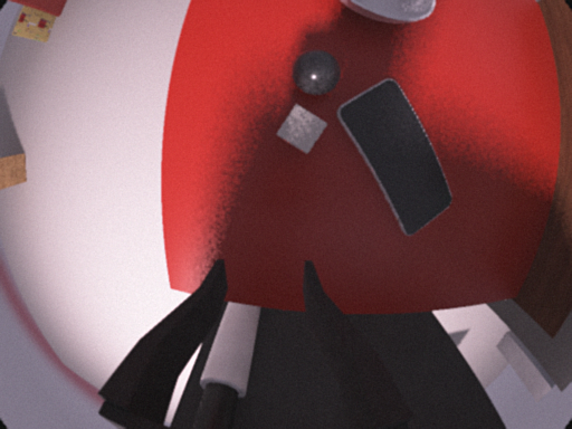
distance from camera to the ball at (315, 72): 14.5 cm
distance from camera to the phone at (397, 154): 19.3 cm
distance from camera to point (514, 164): 19.2 cm
distance from camera to the block at (302, 129): 16.9 cm
